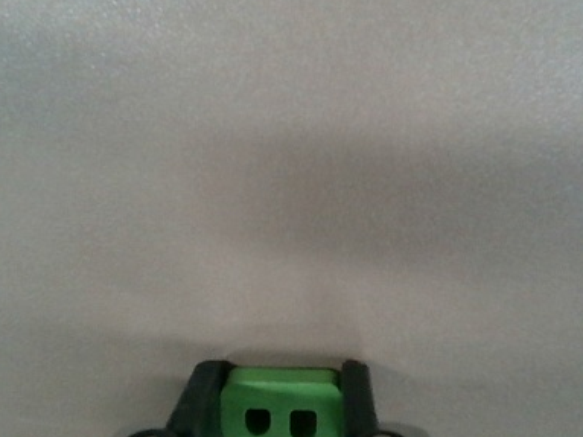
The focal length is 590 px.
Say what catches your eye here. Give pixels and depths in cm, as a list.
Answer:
- green letter (279, 419): 15.1 cm

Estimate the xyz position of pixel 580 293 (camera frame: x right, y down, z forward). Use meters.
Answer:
(0.076, 0.020, 0.153)

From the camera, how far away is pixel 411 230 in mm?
150

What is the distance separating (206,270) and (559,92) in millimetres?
99

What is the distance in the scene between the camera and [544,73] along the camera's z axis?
0.458 feet

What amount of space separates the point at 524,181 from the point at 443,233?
24 millimetres

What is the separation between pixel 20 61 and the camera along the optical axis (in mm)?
142

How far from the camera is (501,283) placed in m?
0.153

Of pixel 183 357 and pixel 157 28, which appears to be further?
pixel 183 357

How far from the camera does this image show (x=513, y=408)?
0.529ft

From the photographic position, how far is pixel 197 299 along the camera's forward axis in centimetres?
15.6

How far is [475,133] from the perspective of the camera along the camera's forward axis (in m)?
0.143

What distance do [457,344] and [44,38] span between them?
0.425 ft

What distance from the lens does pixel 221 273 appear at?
0.505ft

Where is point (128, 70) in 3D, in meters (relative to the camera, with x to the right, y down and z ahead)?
(-0.039, -0.036, 0.142)

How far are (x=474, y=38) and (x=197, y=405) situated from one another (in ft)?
0.356
